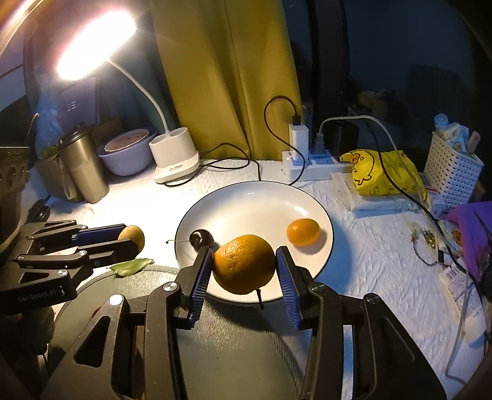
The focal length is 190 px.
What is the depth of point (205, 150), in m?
0.415
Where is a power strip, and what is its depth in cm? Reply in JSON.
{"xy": [320, 166], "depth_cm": 30.0}
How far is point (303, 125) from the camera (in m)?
0.308
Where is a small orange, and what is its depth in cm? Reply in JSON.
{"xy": [303, 232], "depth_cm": 19.1}
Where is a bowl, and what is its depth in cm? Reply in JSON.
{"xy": [125, 161], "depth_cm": 34.8}
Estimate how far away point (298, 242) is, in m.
0.195
